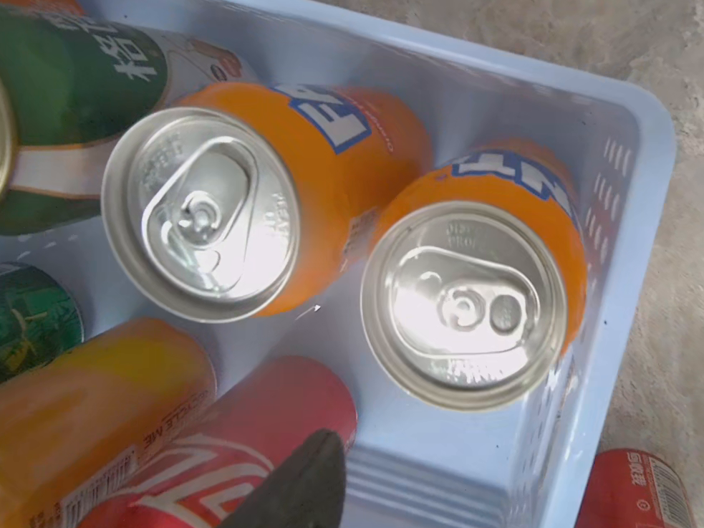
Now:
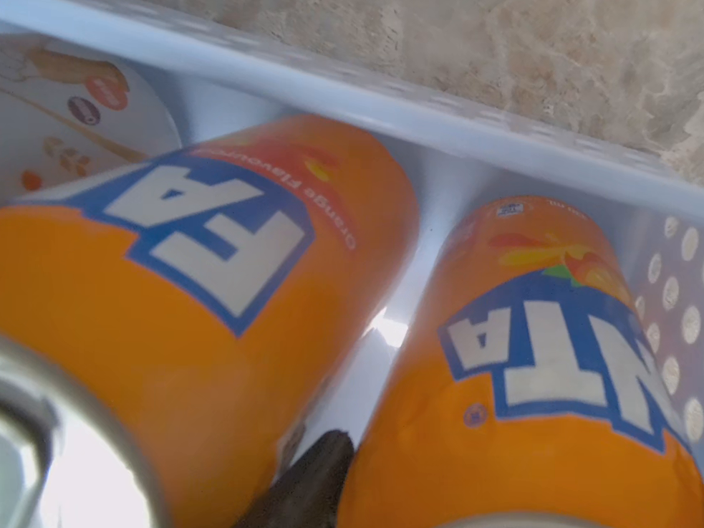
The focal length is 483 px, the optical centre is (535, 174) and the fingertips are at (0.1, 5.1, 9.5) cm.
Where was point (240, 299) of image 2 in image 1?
[337, 139]
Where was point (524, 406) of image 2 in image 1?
[466, 172]
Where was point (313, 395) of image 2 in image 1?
[367, 213]
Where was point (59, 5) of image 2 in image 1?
out of view
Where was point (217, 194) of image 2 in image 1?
[321, 97]
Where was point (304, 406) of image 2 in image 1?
[363, 214]
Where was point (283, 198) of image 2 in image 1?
[354, 109]
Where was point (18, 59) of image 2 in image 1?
[184, 41]
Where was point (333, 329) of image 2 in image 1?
[380, 188]
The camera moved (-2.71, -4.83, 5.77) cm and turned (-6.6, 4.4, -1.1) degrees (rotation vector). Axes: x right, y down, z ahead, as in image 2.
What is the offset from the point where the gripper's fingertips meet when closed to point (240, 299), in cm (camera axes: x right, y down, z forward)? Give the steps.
In image 1: (337, 139)
Lens distortion: small
With the camera's turn undone = (337, 139) rotated by (6.6, -4.4, 1.1) degrees = (290, 76)
Parallax in y = 76 − 299 = -223 px
Pixels from centre = 76 − 174 = -98 px
Depth = (focal length × move down − pixels from centre × move ahead) ÷ parallax = (483 × (-4.83) − (-98) × 5.77) ÷ (-223) = (-2332.89 − (-565.46)) ÷ (-223) = -1767.43 ÷ (-223) = 7.9 cm
Right of the camera = (x − centre x) × depth ÷ focal length = (240 − 535) × 7.9 ÷ 483 = -4.8 cm
Down from the camera = (y − centre y) × depth ÷ focal length = (299 − 174) × 7.9 ÷ 483 = 2.0 cm
From the fingertips = (right, down, depth) − fingertips = (-4.8, 2.0, 7.9) − (0.1, 5.1, 9.5) = (-4.9, -3.1, -1.6) cm
Between the fingers? no
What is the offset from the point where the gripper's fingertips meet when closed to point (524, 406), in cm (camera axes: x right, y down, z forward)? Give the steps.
In image 1: (466, 172)
Lens distortion: small
With the camera's turn undone = (466, 172) rotated by (6.6, -4.4, 1.1) degrees = (428, 114)
Parallax in y = 114 − 406 = -292 px
Pixels from centre = 114 − 174 = -60 px
Depth = (focal length × move down − pixels from centre × move ahead) ÷ parallax = (483 × (-4.83) − (-60) × 5.77) ÷ (-292) = (-2332.89 − (-346.2)) ÷ (-292) = -1986.69 ÷ (-292) = 6.8 cm
Right of the camera ≈ -0.1 cm
Down from the camera ≈ 3.0 cm
From the fingertips = (right, down, depth) − fingertips = (-0.1, 3.0, 6.8) − (0.1, 5.1, 9.5) = (-0.2, -2.1, -2.7) cm
Between the fingers? no
